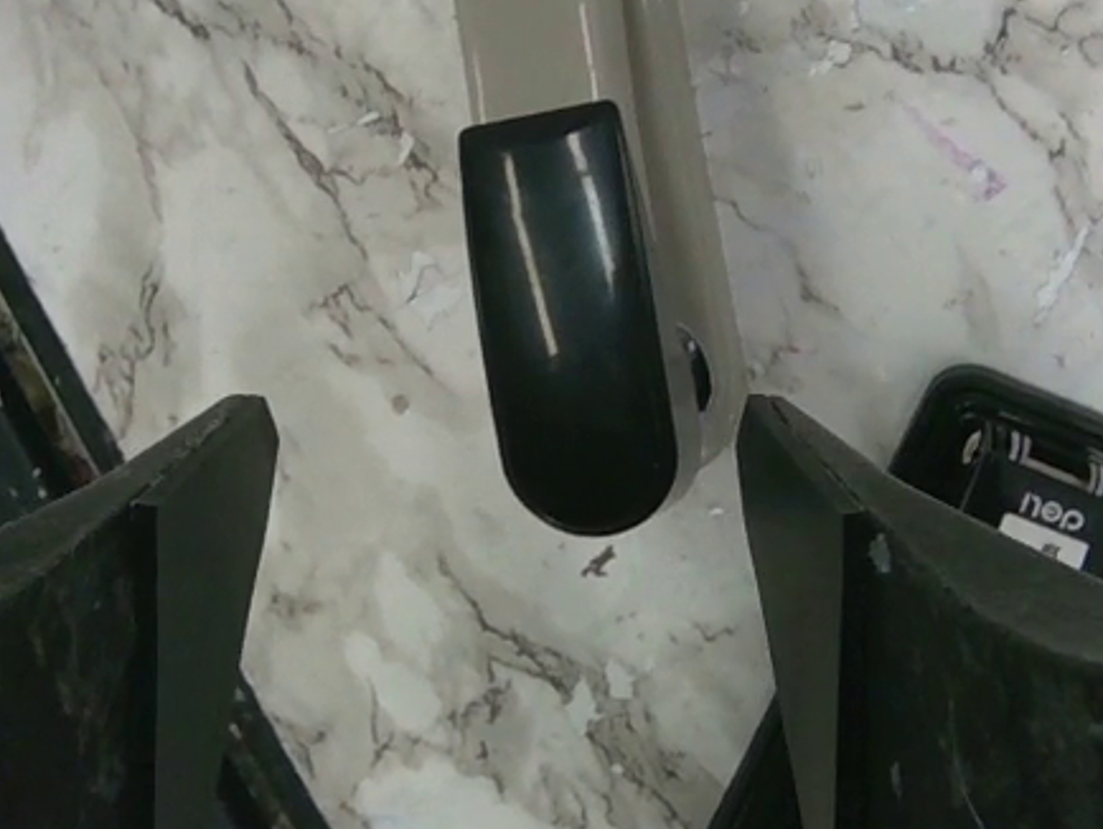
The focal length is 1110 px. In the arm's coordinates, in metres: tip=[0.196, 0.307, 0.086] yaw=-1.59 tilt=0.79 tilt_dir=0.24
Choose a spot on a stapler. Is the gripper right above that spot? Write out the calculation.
Stapler: at (606, 311)
Spot straight below the gripper: (535, 397)
Gap right in the image ≈ 0.010 m
Gap up in the image ≈ 0.013 m
Image right, in the arm's axes = (cos(yaw), sin(yaw)) = (cos(-1.59), sin(-1.59)) = (-0.019, -1.000)
Image up, in the arm's axes = (-sin(yaw), cos(yaw)) = (1.000, -0.019)
Move = gap right * image right + gap up * image up = 0.010 * (-0.019, -1.000) + 0.013 * (1.000, -0.019) = (0.013, -0.010) m
Target = tip + move = (0.196, 0.307) + (0.013, -0.010) = (0.209, 0.297) m
Distance to move = sqrt(0.013^2 + (-0.010)^2) = 0.016 m
Lined up (within 0.02 m)? 0.016 < 0.02, so yes
